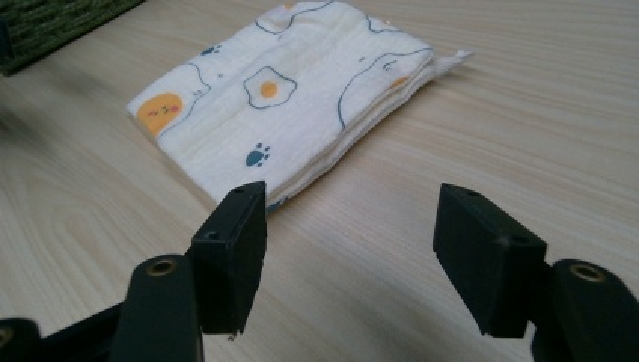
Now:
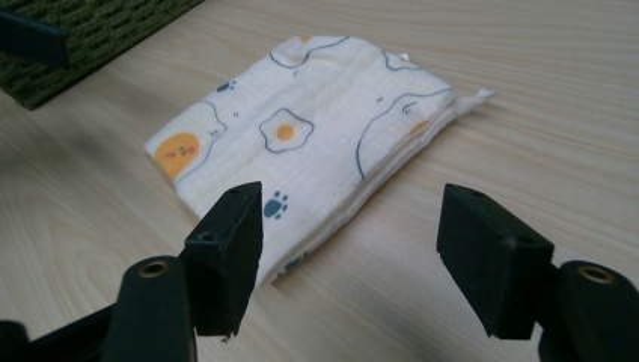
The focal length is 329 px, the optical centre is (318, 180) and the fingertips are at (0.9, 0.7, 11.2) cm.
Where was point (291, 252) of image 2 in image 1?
[272, 195]
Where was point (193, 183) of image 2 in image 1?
[176, 136]
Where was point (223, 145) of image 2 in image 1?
[207, 102]
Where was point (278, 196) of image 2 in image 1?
[260, 148]
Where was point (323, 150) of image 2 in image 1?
[305, 105]
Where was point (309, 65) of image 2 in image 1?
[294, 29]
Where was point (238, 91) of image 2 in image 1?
[223, 54]
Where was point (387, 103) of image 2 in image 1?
[368, 62]
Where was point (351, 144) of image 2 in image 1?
[333, 98]
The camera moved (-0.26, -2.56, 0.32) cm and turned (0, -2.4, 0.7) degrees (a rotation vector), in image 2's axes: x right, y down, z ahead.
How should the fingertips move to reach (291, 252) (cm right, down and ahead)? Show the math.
In image 1: (272, 195)
Lens distortion: small
Without the rotation = (272, 195) rotated by (0, 2.4, -0.7) degrees = (286, 195)
Shift in y = 195 − 252 = -57 px
Pixels from centre = 195 − 180 = 15 px
Depth = (focal length × move down − pixels from centre × move ahead) ÷ shift = (329 × (-2.56) − 15 × 0.32) ÷ (-57) = (-842.24 − 4.8) ÷ (-57) = -847.04 ÷ (-57) = 14.9 cm
Right of the camera = (x − centre x) × depth ÷ focal length = (291 − 318) × 14.9 ÷ 329 = -1.2 cm
Down from the camera = (y − centre y) × depth ÷ focal length = (252 − 180) × 14.9 ÷ 329 = 3.3 cm
From the fingertips = (right, down, depth) − fingertips = (-1.2, 3.3, 14.9) − (0.9, 0.7, 11.2) = (-2.1, 2.6, 3.7) cm
Between the fingers? no
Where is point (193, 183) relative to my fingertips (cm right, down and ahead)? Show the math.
In image 1: (176, 136)
Lens distortion: small
Without the rotation = (176, 136) rotated by (0, 2.4, -0.7) degrees = (192, 138)
Shift in y = 138 − 183 = -45 px
Pixels from centre = 138 − 180 = -42 px
Depth = (focal length × move down − pixels from centre × move ahead) ÷ shift = (329 × (-2.56) − (-42) × 0.32) ÷ (-45) = (-842.24 − (-13.44)) ÷ (-45) = -828.8 ÷ (-45) = 18.4 cm
Right of the camera = (x − centre x) × depth ÷ focal length = (193 − 318) × 18.4 ÷ 329 = -7.0 cm
Down from the camera = (y − centre y) × depth ÷ focal length = (183 − 180) × 18.4 ÷ 329 = 0.2 cm
From the fingertips = (right, down, depth) − fingertips = (-7.0, 0.2, 18.4) − (0.9, 0.7, 11.2) = (-7.9, -0.5, 7.2) cm
Between the fingers? no
